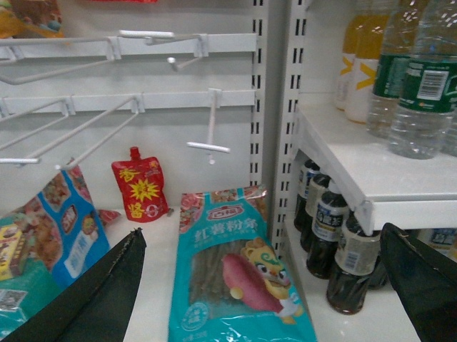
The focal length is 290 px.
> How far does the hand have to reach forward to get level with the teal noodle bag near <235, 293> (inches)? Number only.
7.9
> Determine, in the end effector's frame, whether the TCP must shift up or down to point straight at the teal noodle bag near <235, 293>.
down
